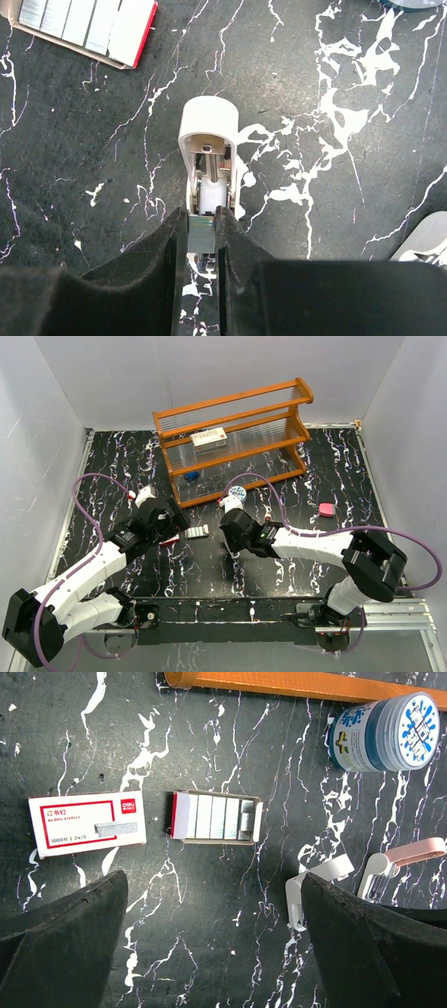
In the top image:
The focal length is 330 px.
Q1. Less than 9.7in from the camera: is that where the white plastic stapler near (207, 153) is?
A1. Yep.

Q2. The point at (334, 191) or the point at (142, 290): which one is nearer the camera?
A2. The point at (142, 290).

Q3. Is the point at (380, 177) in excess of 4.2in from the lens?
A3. Yep.

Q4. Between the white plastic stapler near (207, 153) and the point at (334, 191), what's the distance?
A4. 3.6in.

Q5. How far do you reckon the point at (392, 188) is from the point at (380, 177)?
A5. 0.4in.

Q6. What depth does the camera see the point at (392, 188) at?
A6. 7.2in.

